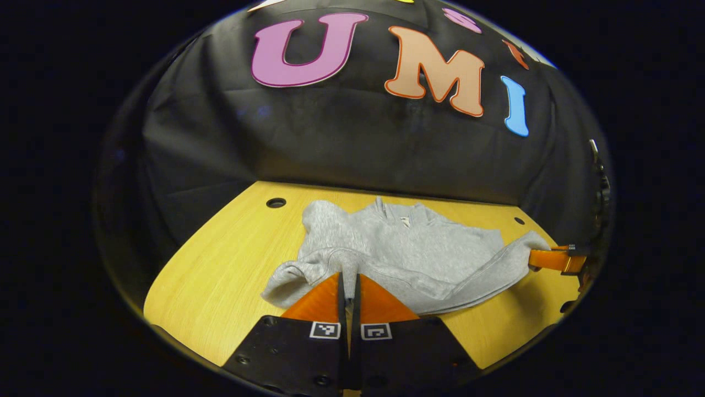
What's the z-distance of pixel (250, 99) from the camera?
33.7 centimeters.
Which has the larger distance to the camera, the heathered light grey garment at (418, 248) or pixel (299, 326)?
The heathered light grey garment at (418, 248).
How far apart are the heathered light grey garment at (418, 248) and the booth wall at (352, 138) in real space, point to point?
32.7 centimeters.
